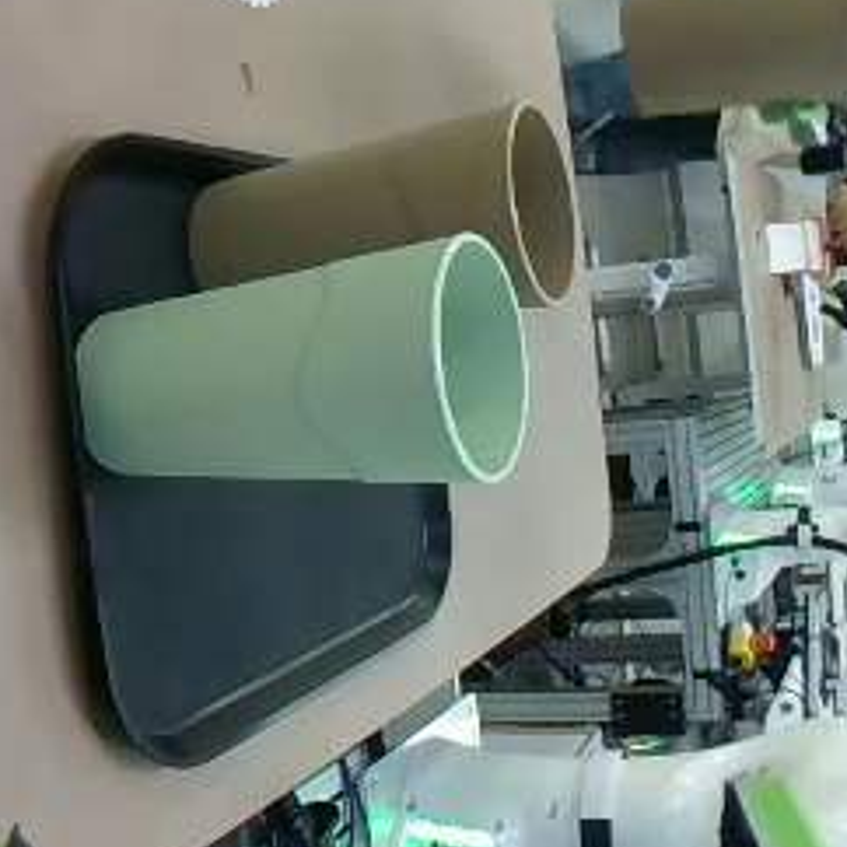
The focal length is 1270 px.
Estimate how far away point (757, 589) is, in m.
2.584
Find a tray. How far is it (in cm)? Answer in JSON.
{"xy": [229, 589], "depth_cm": 56.5}
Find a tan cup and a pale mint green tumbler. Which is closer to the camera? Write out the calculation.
Tan cup: at (484, 169), depth ≈ 48.5 cm
Pale mint green tumbler: at (376, 369), depth ≈ 40.8 cm
Depths: 40.8 < 48.5
Closer: pale mint green tumbler
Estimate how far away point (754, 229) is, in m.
2.397
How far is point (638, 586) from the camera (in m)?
2.633
